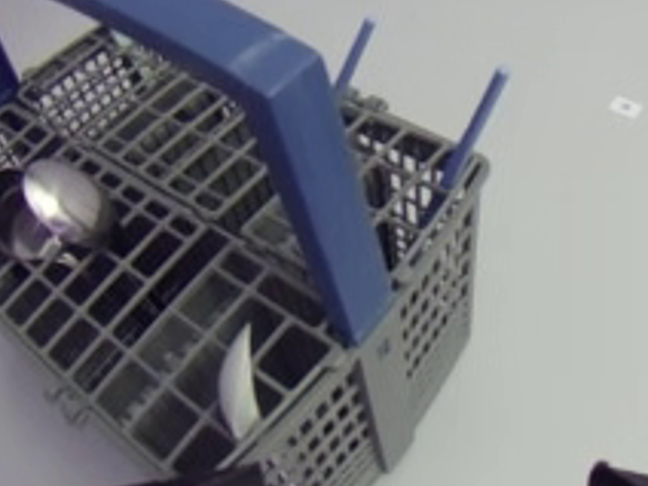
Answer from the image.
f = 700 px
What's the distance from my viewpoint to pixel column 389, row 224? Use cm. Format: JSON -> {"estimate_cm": 22.1}
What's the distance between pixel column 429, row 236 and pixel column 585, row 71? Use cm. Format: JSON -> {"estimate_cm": 28.3}
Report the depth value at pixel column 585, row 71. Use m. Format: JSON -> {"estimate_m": 0.432}
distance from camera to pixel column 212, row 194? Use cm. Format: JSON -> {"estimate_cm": 24.0}
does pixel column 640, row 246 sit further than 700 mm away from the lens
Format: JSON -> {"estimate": false}
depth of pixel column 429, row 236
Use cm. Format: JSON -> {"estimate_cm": 21.4}
